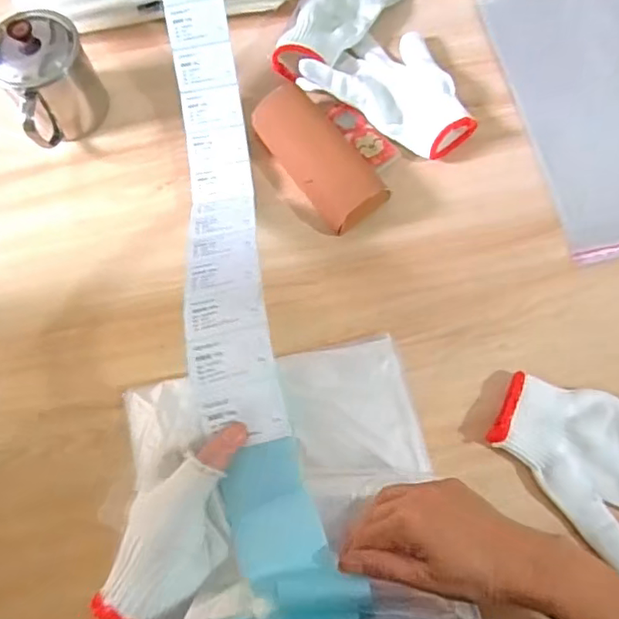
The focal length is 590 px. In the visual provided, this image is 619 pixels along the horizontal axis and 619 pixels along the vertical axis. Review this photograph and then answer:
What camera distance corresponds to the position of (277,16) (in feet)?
2.166

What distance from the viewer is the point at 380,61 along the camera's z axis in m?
0.633

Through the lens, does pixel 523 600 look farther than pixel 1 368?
No

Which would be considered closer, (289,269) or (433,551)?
(433,551)

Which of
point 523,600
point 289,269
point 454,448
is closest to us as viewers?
point 523,600

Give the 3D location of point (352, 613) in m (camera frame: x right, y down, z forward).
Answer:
(0.029, 0.203, 0.394)

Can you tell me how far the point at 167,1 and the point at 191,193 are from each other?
19.3 cm

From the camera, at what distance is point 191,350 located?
412 mm

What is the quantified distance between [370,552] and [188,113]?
0.451m

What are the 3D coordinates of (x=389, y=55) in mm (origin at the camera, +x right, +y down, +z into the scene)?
(86, -274, 638)

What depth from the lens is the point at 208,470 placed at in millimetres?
369

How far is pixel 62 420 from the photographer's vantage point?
20.80 inches

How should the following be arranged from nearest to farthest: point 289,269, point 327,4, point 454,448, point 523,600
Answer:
point 523,600, point 454,448, point 289,269, point 327,4

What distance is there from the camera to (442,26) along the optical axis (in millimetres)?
648

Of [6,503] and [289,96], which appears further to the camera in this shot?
[289,96]

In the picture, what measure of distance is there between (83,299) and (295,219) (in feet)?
0.720

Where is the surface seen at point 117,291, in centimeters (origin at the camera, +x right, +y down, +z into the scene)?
(-18.5, -1.8, 57.2)

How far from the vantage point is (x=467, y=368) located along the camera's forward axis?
0.527 metres

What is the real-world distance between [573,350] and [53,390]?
1.557 feet

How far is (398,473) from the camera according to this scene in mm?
499

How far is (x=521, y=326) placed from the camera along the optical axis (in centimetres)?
54.0

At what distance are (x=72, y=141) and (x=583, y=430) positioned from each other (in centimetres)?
57.8

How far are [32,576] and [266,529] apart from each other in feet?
0.746
